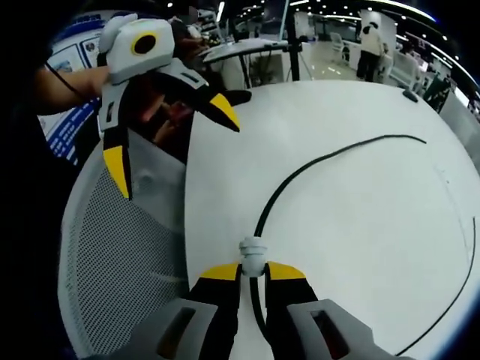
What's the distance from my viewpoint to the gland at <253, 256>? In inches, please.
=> 4.5
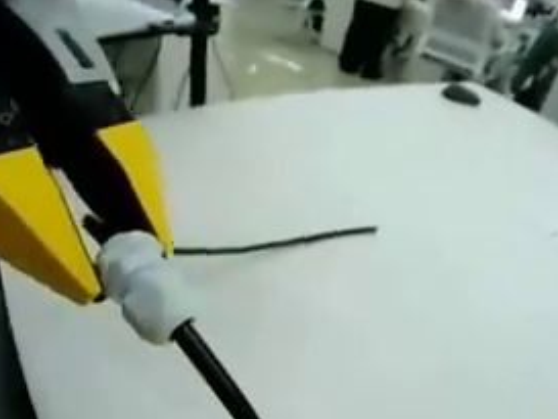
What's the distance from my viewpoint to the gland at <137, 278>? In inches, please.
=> 4.3
